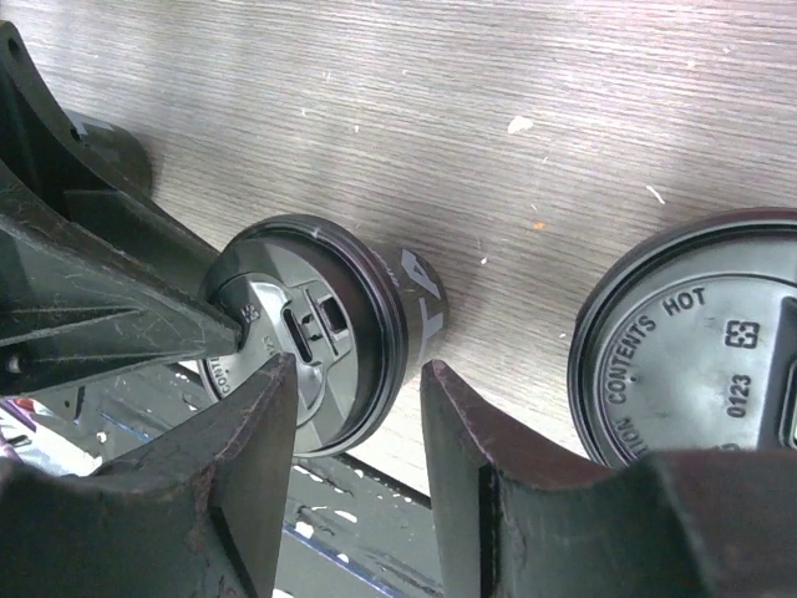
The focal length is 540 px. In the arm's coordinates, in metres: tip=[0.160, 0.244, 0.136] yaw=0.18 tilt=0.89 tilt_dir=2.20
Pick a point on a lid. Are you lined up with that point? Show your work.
Lid: pixel (736, 349)
Going straight down, the gripper lands at: (409, 350)
Offset right in the image ≈ 0.090 m
Offset up in the image ≈ 0.010 m
Image right, in the arm's axes = (cos(yaw), sin(yaw)) = (cos(0.18), sin(0.18)) = (0.984, 0.179)
Image up, in the arm's axes = (-sin(yaw), cos(yaw)) = (-0.179, 0.984)
Move = offset right × image right + offset up × image up = 0.090 × (0.984, 0.179) + 0.010 × (-0.179, 0.984) = (0.087, 0.026) m
Goal = tip + move = (0.160, 0.244) + (0.087, 0.026) = (0.247, 0.270) m
Distance to move = √(0.087² + 0.026²) = 0.091 m
Lined up (within 0.02 m)? 0.091 ≥ 0.02, so no
